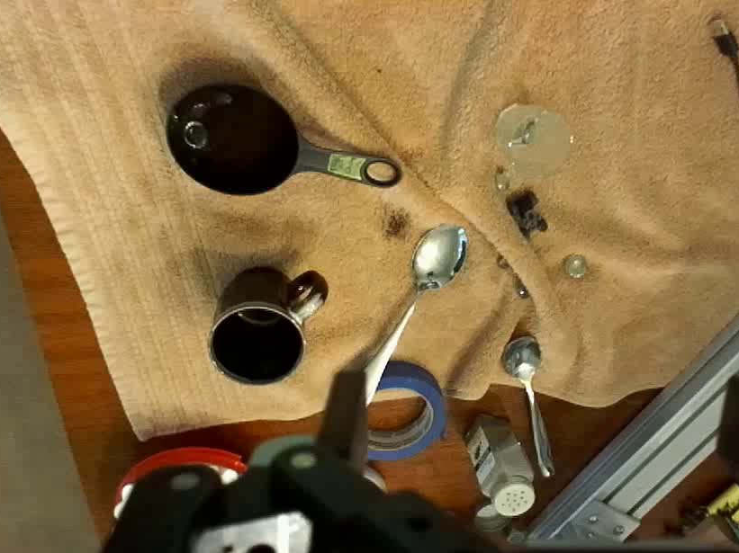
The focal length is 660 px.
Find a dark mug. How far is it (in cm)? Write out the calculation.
Pixel: (269, 304)
Edges: (238, 381), (282, 275)
Size in the image = √((282 - 238)² + (381 - 275)²) = 115 px
Actual size ≈ 9.4 cm
Depth = focal length × actual size / size in the image = 660 × 9.4 / 115 = 53.9 cm
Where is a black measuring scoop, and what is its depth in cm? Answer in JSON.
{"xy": [241, 149], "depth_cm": 50.8}
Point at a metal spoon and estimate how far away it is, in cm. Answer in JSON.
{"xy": [521, 353], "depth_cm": 63.1}
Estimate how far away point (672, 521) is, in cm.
82.8
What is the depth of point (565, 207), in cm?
58.3
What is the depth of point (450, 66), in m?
0.513
